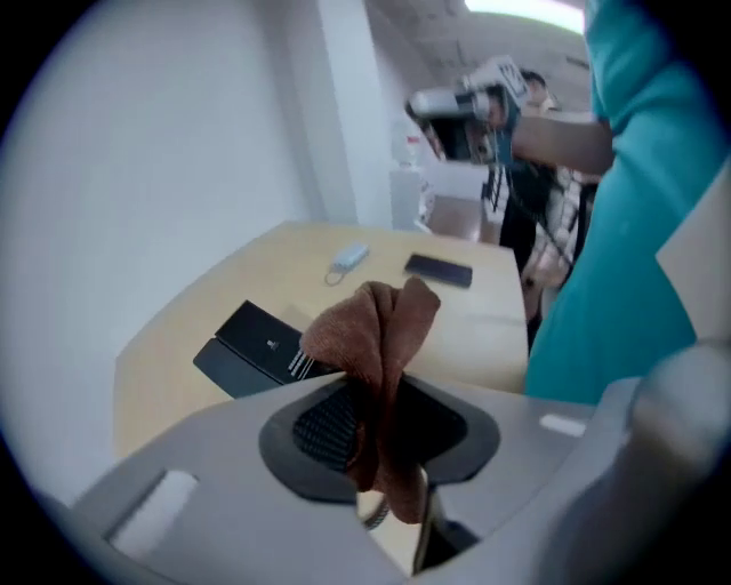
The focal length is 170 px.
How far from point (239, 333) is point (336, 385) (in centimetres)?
17.9

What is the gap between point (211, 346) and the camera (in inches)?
6.51

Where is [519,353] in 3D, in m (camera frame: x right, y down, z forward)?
(0.231, 0.094, 0.204)

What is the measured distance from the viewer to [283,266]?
1.498 feet

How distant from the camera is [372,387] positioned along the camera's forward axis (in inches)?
3.90

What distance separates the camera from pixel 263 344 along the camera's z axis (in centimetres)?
19.5

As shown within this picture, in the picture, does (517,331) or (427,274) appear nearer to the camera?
(517,331)

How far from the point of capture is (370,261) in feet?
1.456

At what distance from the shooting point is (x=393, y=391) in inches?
3.87

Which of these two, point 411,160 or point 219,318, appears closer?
point 219,318

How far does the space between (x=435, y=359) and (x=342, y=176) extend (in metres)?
0.991

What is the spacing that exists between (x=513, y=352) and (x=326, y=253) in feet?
1.616

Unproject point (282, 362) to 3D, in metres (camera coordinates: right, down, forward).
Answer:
(-0.102, 0.086, 0.189)

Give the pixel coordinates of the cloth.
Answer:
[371,337]

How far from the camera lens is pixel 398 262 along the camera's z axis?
41.7cm

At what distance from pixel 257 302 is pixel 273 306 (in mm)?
52

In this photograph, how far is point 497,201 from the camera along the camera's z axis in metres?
2.360

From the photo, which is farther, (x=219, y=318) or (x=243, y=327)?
(x=219, y=318)
